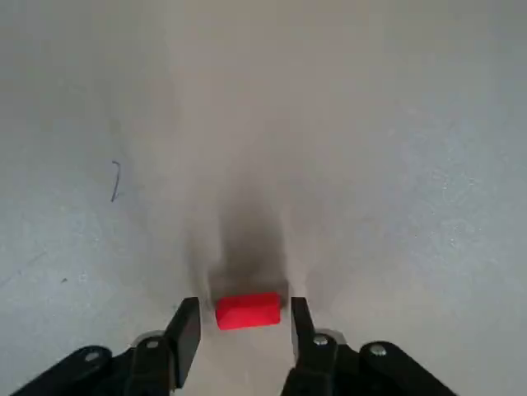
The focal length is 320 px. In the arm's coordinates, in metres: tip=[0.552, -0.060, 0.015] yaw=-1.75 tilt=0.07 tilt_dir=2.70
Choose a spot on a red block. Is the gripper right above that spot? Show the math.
Red block: at (251, 309)
Going straight down, the gripper lands at: (247, 308)
Offset right in the picture: about 0.002 m
Offset up in the picture: about 0.000 m
Picture right, in the arm's axes = (cos(yaw), sin(yaw)) = (cos(-1.75), sin(-1.75)) = (-0.178, -0.984)
Picture up, in the arm's axes = (-sin(yaw), cos(yaw)) = (0.984, -0.178)
Move = offset right * picture right + offset up * picture up = 0.002 * (-0.178, -0.984) + 0.000 * (0.984, -0.178) = (0.000, -0.002) m
New position = tip + move = (0.552, -0.060) + (0.000, -0.002) = (0.552, -0.062) m
Length of the move = sqrt(0.000^2 + (-0.002)^2) = 0.002 m
Lined up (within 0.02 m)? 0.002 < 0.02, so yes
